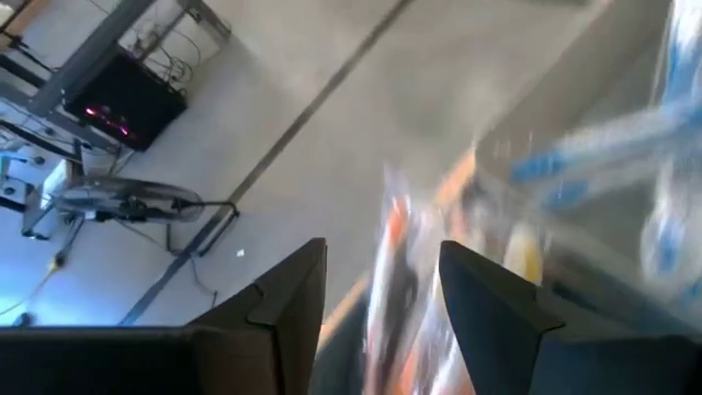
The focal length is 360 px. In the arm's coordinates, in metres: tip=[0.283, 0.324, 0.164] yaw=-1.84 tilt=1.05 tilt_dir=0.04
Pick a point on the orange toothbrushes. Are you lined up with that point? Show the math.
Orange toothbrushes: at (397, 288)
Spot straight below the gripper: (436, 311)
Gap right in the picture ≈ -0.021 m
Gap up in the picture ≈ 0.018 m
Picture right, in the arm's axes = (cos(yaw), sin(yaw)) = (cos(-1.84), sin(-1.84)) = (-0.266, -0.964)
Picture up, in the arm's axes = (-sin(yaw), cos(yaw)) = (0.964, -0.266)
Move = gap right · picture right + gap up · picture up = -0.021 · (-0.266, -0.964) + 0.018 · (0.964, -0.266) = (0.023, 0.015) m
Goal = tip + move = (0.283, 0.324) + (0.023, 0.015) = (0.306, 0.339) m
Length of the move = √(0.023² + 0.015²) = 0.027 m
Lined up (within 0.02 m)? 0.027 ≥ 0.02, so no
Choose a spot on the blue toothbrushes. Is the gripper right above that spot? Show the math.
Blue toothbrushes: at (614, 148)
Spot straight below the gripper: (436, 311)
Gap right in the picture ≈ 0.094 m
Gap up in the picture ≈ 0.075 m
Picture right, in the arm's axes = (cos(yaw), sin(yaw)) = (cos(-1.84), sin(-1.84)) = (-0.266, -0.964)
Picture up, in the arm's axes = (-sin(yaw), cos(yaw)) = (0.964, -0.266)
Move = gap right · picture right + gap up · picture up = 0.094 · (-0.266, -0.964) + 0.075 · (0.964, -0.266) = (0.047, -0.111) m
Goal = tip + move = (0.283, 0.324) + (0.047, -0.111) = (0.330, 0.213) m
Length of the move = √(0.047² + (-0.111)²) = 0.121 m
Lined up (within 0.02 m)? 0.121 ≥ 0.02, so no
